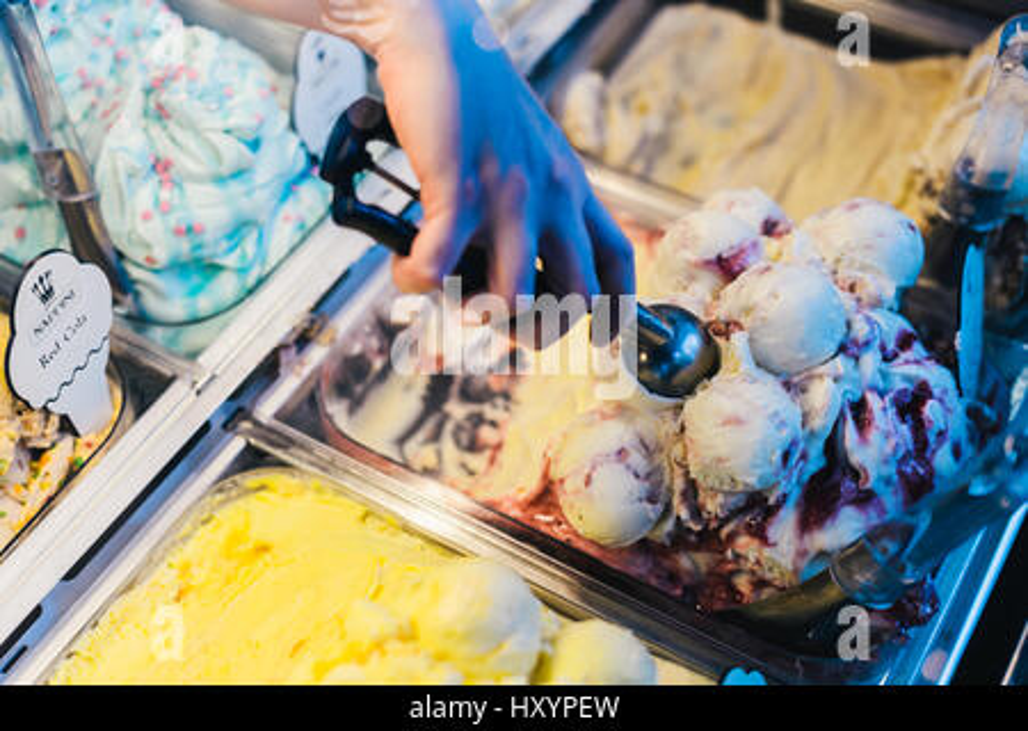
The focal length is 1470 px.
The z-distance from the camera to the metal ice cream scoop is 64.2 cm.
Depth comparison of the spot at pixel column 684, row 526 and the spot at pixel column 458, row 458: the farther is the spot at pixel column 458, row 458.
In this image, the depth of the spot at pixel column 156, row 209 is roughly 76.4 cm.
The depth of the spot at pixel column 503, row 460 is 76.6 cm.
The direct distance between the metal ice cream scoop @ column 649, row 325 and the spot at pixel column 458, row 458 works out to 17.8 cm.
